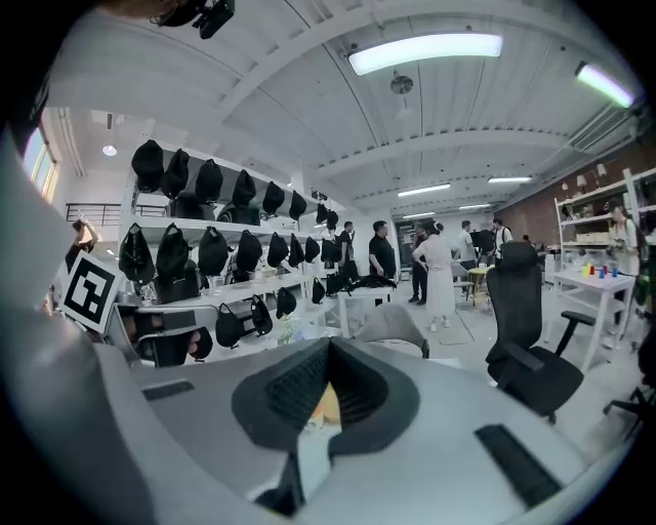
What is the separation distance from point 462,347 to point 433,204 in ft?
15.315

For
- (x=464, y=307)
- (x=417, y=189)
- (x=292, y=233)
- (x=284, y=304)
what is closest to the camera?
(x=284, y=304)

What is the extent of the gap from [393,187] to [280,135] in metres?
3.253

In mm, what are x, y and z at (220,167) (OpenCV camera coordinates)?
(-719, -617, 786)

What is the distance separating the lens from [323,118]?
1.545m

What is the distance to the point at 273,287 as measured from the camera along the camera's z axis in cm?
111.3

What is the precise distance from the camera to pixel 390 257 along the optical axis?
2518mm

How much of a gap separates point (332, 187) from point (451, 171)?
9.612ft

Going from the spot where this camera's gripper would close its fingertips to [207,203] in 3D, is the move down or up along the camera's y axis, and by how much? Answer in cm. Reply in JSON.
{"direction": "up", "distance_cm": 39.2}

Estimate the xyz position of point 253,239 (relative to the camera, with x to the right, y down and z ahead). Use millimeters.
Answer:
(-486, -143, 901)

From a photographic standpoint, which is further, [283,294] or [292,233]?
[292,233]

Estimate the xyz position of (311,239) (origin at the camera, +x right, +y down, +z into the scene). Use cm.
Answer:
(-20.6, -23.3, 154.8)

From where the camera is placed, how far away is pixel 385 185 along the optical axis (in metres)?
3.716

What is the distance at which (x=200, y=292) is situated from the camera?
32.41 inches

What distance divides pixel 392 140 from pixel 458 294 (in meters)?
3.665

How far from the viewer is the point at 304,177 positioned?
2.413m

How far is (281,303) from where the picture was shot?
1103 mm

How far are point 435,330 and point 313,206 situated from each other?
7.967ft

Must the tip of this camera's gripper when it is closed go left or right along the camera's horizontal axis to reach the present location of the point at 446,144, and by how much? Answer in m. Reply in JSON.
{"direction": "right", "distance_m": 1.800}

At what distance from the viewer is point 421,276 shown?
9.918 ft

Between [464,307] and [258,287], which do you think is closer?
[258,287]

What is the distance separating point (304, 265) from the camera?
2382 mm

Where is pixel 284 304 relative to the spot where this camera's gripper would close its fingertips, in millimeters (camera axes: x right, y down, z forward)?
(-345, 260, 1003)

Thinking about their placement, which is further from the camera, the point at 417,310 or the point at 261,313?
the point at 417,310

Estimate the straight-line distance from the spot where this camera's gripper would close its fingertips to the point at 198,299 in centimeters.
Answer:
92.2

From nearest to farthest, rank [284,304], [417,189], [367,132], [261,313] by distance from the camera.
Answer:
[261,313]
[284,304]
[367,132]
[417,189]

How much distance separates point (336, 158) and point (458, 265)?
3286 mm
